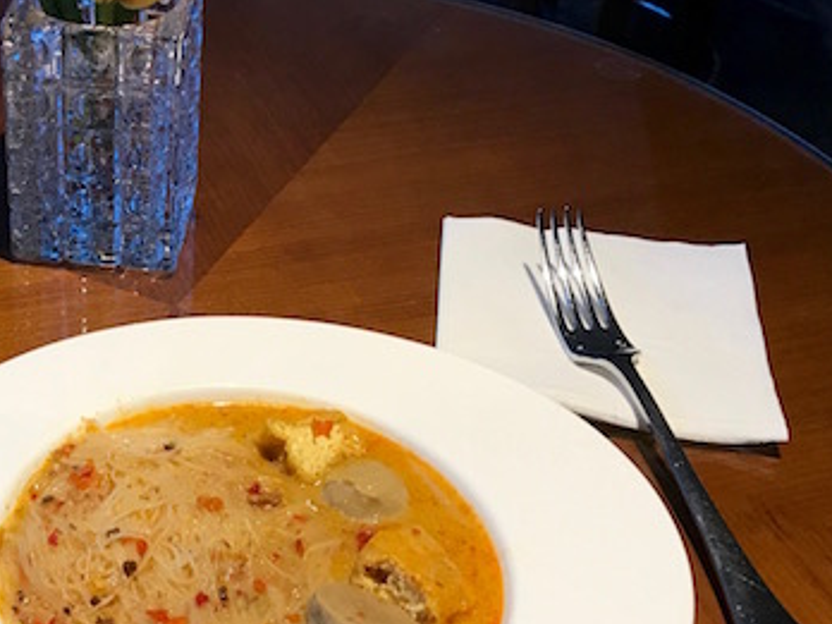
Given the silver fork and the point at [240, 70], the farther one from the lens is the point at [240, 70].
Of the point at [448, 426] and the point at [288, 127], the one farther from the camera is the point at [288, 127].
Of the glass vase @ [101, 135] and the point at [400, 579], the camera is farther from the glass vase @ [101, 135].
